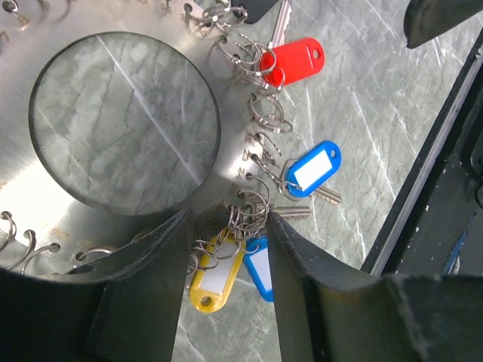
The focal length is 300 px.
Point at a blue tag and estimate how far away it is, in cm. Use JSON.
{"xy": [319, 164], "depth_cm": 19.3}
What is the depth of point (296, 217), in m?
0.192
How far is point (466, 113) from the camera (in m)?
0.266
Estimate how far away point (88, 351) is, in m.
0.057
